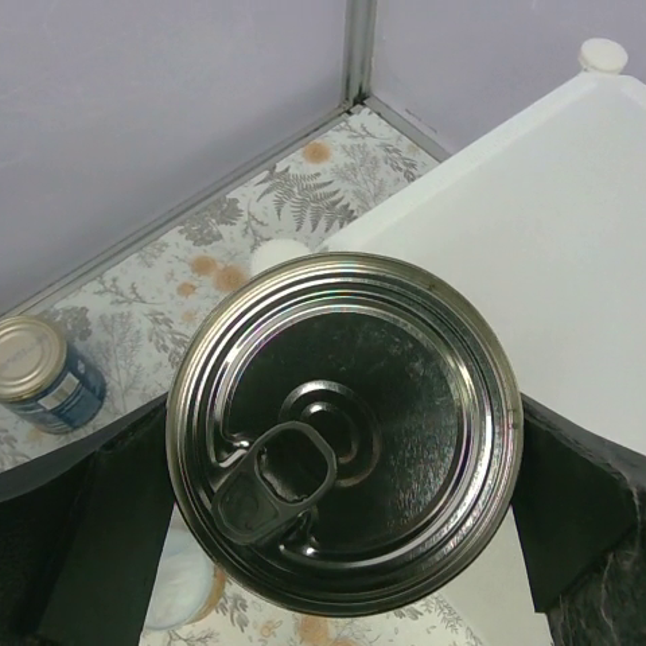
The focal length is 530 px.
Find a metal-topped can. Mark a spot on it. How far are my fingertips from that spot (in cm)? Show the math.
Where the fingertips would meet: at (342, 395), depth: about 14.9 cm
Metal-topped can: at (24, 366), depth: about 46.4 cm
Forward = object depth - fingertip depth = 46.4 - 14.9 = 31.5 cm
Right of the fingertips: about -28.4 cm
Down from the fingertips: about 1.5 cm
Distance = sqrt(forward^2 + right^2 + down^2) = sqrt(31.5^2 + (-28.4)^2 + 1.5^2) = 42.4 cm
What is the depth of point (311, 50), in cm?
71.6
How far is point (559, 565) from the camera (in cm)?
9.9
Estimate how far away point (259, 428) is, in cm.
12.0
